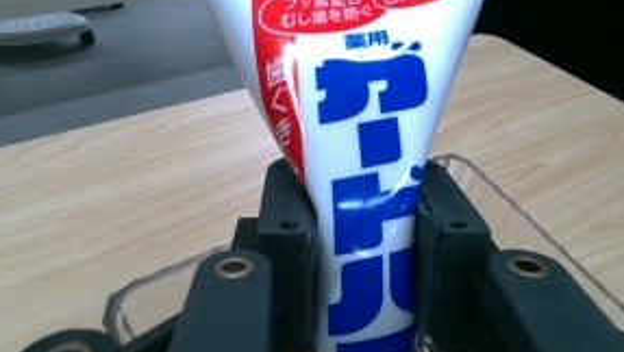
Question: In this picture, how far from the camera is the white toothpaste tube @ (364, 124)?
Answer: 8.3 centimetres

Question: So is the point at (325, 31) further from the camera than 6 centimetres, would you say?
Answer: yes

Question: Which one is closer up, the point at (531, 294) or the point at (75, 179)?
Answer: the point at (531, 294)

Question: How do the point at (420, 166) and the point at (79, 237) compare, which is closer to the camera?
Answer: the point at (420, 166)

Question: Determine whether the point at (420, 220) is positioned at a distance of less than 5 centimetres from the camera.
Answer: no

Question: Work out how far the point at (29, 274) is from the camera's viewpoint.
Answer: 24.3 centimetres

